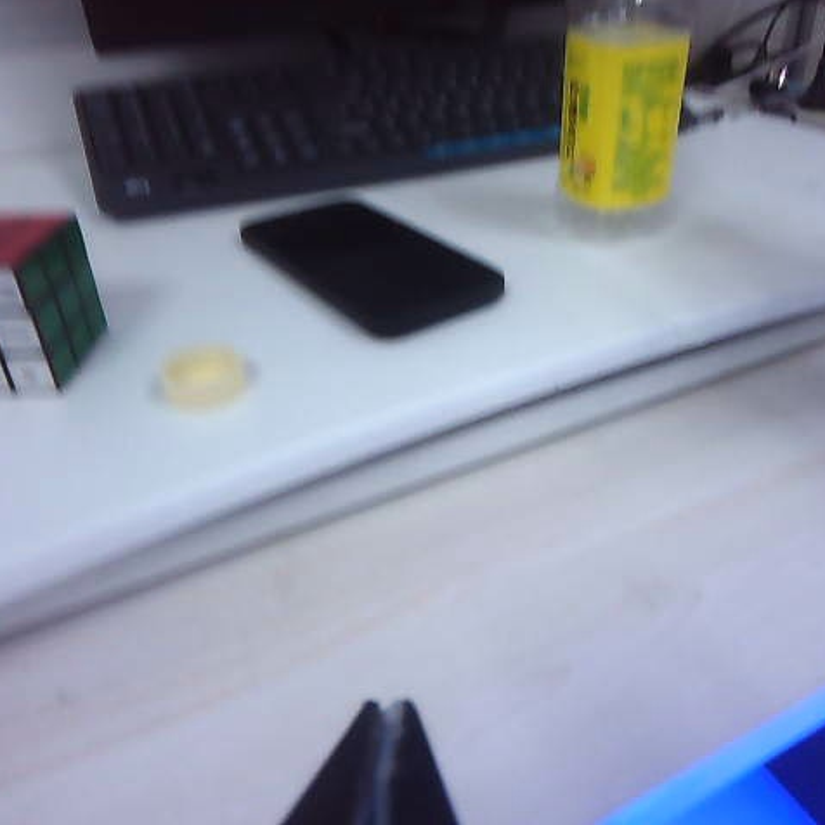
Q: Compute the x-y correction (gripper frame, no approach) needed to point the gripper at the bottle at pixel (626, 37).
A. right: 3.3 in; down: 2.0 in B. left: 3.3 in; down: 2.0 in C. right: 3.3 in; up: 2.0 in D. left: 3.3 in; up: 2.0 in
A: C
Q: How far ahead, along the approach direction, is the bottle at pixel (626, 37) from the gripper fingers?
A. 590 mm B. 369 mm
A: B
